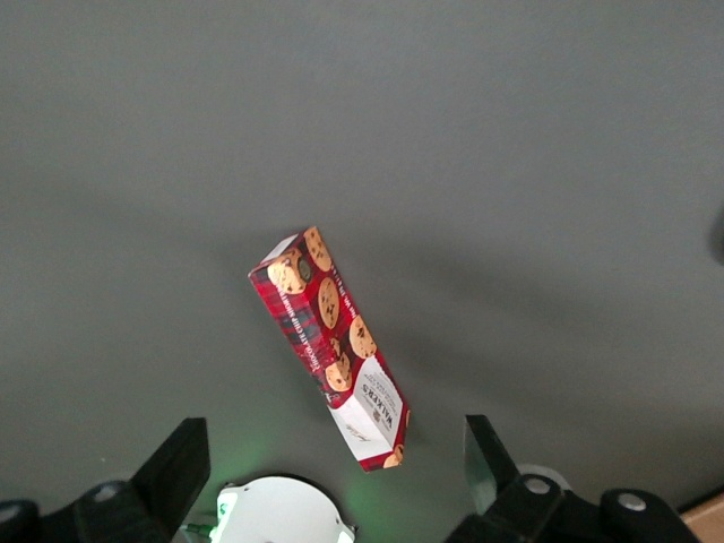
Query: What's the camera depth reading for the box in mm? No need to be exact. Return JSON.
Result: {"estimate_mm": 405}
